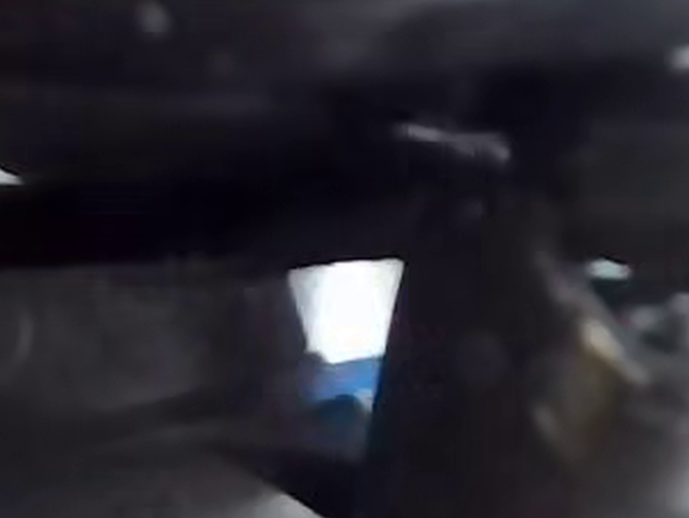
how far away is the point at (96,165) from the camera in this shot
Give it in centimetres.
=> 6.4 cm
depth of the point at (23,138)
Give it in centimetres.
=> 6.0 cm
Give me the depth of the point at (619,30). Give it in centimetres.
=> 5.3 cm
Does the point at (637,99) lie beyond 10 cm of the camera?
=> No
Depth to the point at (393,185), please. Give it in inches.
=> 2.6 in
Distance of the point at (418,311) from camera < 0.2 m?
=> Yes
